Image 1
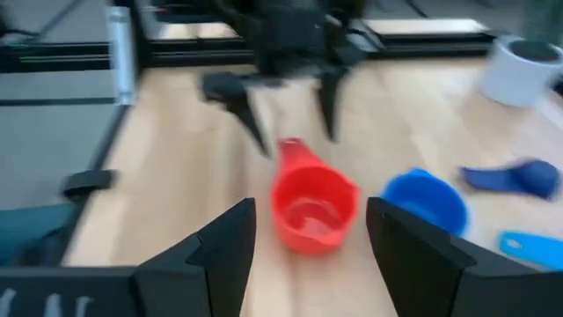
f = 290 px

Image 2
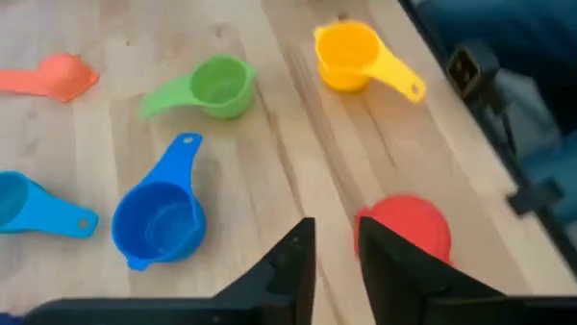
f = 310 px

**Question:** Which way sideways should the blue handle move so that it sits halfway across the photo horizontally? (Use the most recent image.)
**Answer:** right

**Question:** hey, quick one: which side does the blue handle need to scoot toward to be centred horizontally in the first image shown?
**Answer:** left

